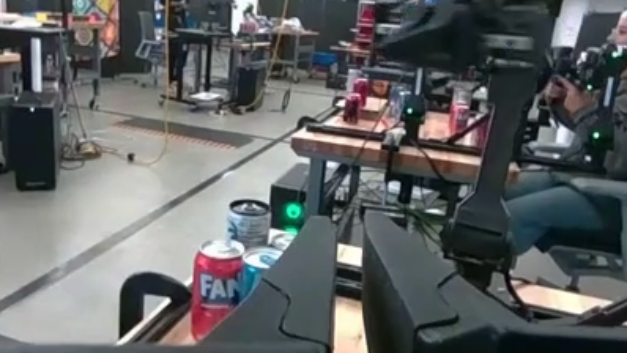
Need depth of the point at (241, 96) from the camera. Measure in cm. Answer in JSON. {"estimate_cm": 600.5}
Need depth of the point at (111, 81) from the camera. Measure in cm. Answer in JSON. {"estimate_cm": 628.0}
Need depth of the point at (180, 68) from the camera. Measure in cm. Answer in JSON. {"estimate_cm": 595.8}
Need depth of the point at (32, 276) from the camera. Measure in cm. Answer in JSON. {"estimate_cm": 242.7}
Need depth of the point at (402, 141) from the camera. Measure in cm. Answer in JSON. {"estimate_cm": 188.2}
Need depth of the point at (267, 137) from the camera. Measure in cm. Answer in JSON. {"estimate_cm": 533.1}
